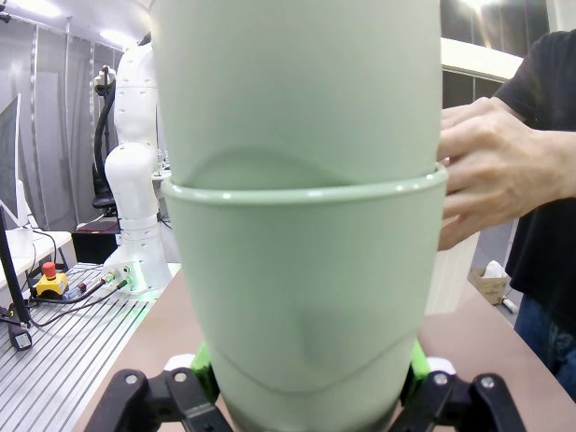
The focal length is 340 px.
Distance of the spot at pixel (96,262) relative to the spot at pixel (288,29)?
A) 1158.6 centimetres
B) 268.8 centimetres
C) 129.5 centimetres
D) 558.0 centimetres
B
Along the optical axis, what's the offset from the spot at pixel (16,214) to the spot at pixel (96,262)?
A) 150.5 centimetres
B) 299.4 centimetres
A
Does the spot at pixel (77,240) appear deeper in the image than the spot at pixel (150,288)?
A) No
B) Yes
B
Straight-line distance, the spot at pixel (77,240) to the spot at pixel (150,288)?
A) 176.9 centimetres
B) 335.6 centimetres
A
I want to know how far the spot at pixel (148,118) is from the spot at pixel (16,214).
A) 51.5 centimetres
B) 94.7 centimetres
A
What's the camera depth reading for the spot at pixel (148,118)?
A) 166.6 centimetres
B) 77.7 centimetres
B
